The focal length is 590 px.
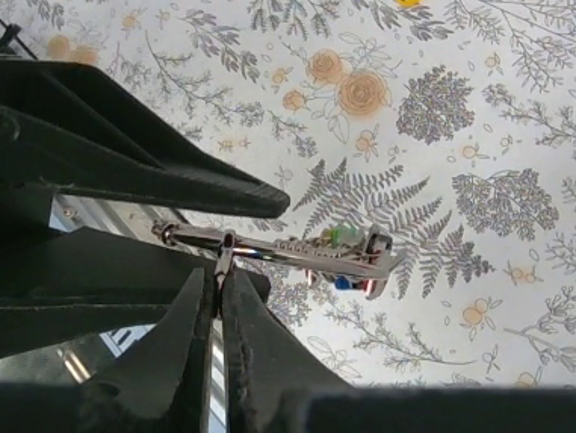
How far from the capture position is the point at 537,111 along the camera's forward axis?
454 millimetres

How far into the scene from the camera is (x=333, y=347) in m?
0.47

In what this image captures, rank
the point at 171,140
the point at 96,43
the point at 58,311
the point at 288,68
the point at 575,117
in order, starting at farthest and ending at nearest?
1. the point at 96,43
2. the point at 288,68
3. the point at 575,117
4. the point at 171,140
5. the point at 58,311

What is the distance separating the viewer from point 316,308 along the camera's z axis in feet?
1.58

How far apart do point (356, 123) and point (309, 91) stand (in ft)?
0.17

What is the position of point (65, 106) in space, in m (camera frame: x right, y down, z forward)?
(-0.061, -0.030, 0.156)

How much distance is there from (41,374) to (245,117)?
312 millimetres

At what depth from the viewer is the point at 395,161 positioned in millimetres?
479

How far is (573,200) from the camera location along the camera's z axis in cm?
43.9

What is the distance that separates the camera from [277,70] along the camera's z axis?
0.52 metres

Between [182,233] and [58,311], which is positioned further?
[182,233]

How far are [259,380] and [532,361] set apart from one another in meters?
0.40

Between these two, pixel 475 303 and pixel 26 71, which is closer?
pixel 26 71

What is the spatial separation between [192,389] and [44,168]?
7.4cm

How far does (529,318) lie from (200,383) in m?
0.41

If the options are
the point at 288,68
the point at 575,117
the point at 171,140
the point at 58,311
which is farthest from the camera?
the point at 288,68

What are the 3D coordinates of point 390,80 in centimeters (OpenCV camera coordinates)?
(8.2, -11.0, 48.9)

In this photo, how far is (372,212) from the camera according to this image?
47.9 cm

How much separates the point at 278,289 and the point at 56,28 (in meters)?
0.37

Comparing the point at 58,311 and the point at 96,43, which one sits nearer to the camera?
the point at 58,311

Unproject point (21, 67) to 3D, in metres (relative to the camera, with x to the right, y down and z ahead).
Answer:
(-0.071, -0.040, 0.150)

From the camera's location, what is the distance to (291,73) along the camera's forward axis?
1.692 feet

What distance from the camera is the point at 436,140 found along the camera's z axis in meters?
0.47
